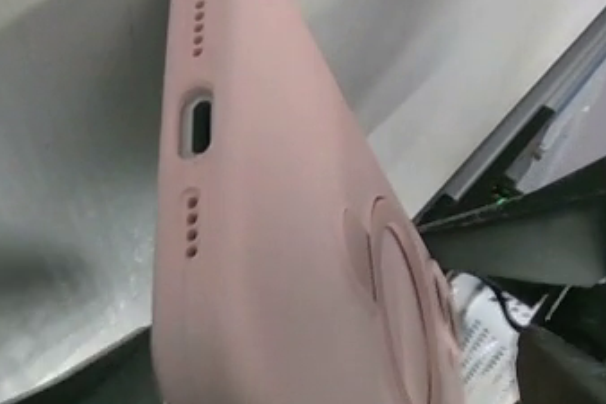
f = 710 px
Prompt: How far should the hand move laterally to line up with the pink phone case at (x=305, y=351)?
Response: My estimate is 4 mm left.

